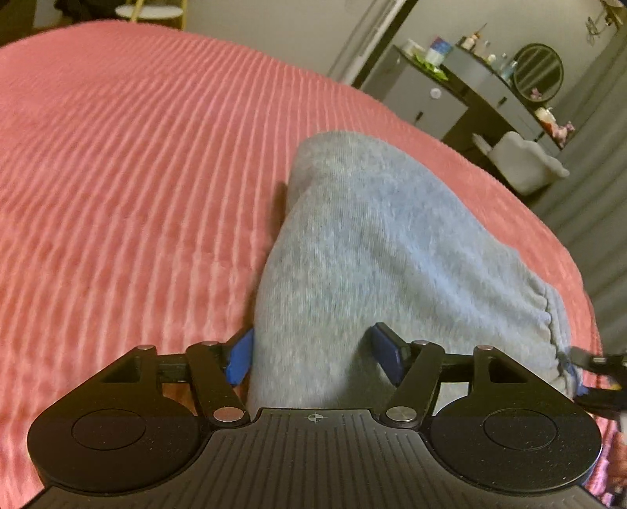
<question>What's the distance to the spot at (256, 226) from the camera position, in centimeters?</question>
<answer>Its depth is about 21.0 cm.</answer>
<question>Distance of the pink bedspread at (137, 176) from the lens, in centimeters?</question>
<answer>That's 18.1 cm.</answer>
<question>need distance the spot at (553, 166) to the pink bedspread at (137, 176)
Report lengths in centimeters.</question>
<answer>Roughly 171.6 cm in a straight line.</answer>
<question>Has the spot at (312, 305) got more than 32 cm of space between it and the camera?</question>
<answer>no</answer>
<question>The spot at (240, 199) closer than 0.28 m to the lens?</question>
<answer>yes</answer>
